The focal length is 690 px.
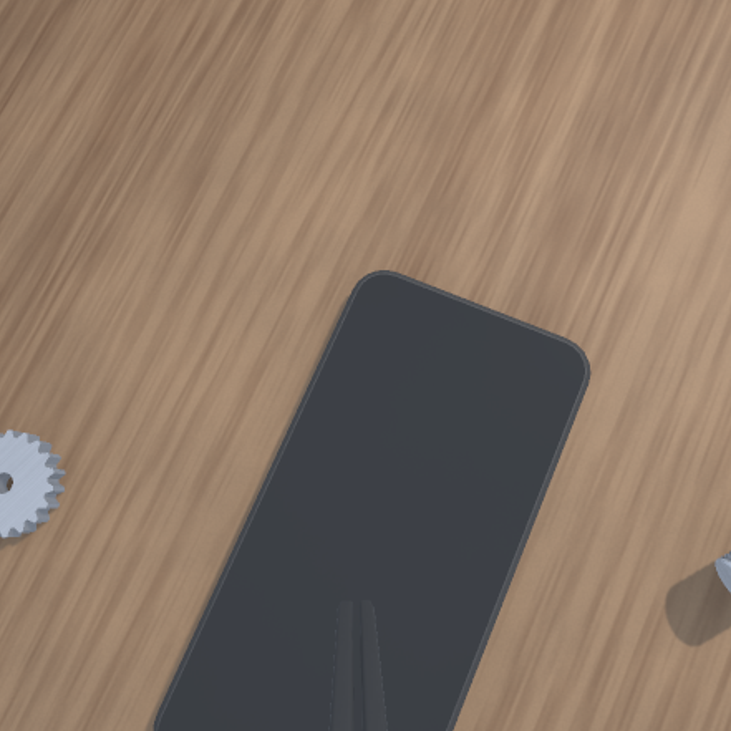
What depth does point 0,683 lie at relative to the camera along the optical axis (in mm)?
202

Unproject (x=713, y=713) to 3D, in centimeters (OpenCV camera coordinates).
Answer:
(9.3, 9.3, 19.1)

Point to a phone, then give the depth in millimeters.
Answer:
(387, 521), 198 millimeters

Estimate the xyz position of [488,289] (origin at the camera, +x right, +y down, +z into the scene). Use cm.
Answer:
(3.8, -2.4, 22.0)

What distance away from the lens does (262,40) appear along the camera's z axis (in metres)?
0.244

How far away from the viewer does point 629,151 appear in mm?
227

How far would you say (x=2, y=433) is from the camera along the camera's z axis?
0.716ft

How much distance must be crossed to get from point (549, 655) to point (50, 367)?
17.6 cm

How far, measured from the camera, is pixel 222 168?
234 mm

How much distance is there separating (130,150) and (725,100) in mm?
198

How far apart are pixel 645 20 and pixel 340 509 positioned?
0.190 m

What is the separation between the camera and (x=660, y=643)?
0.642ft

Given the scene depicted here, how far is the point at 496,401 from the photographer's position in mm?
204

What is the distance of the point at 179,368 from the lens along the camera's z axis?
220 mm
